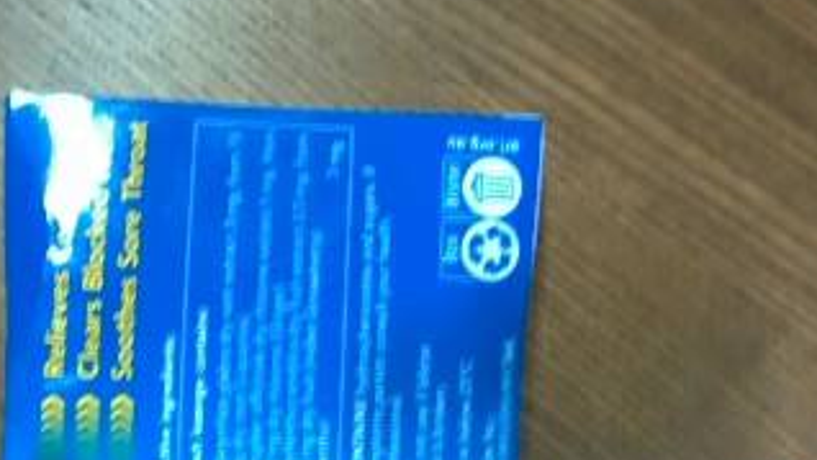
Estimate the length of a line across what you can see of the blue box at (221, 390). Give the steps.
Physical span ≈ 9.2 cm
Edge pixels: (8, 385), (520, 399)
Span in pixels = √((520 − 8)² + (399 − 385)²) = 512 px
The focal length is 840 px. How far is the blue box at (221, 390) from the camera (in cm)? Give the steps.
Distance = focal length × physical span / span in pixels = 840 × 9.2 / 512 = 15.1 cm
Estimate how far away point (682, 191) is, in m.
0.157
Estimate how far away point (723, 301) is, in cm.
15.7
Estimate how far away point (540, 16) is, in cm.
15.8
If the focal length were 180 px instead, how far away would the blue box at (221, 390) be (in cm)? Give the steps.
Distance = focal length × physical span / span in pixels = 180 × 9.2 / 512 = 3.2 cm
